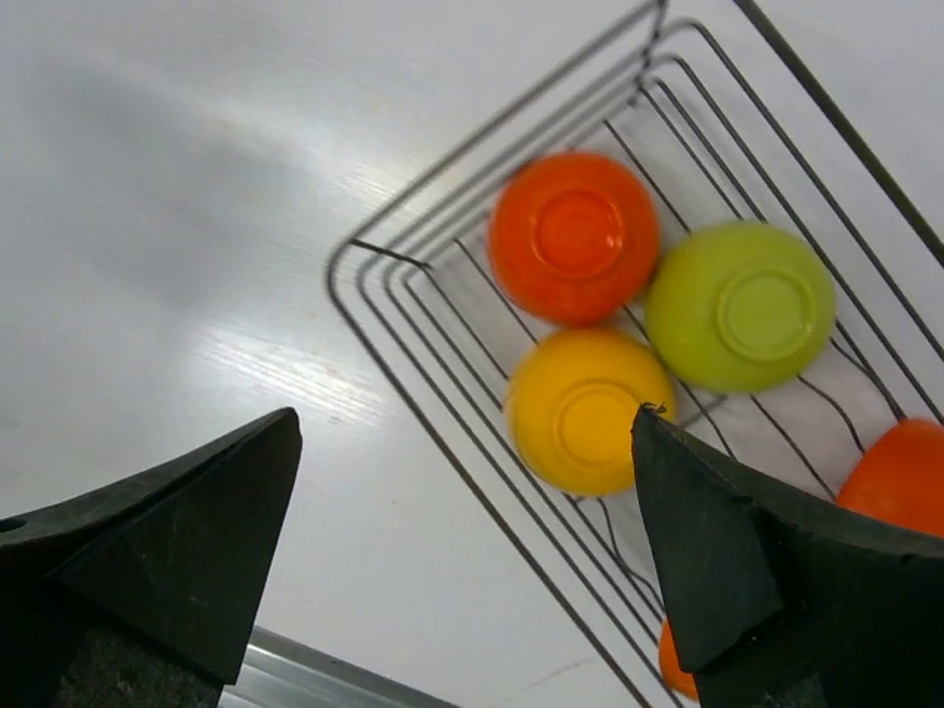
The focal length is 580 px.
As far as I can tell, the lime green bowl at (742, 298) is 313mm from the camera.
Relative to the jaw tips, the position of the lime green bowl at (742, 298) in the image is higher.
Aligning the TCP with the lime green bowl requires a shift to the right.
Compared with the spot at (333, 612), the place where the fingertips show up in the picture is higher.
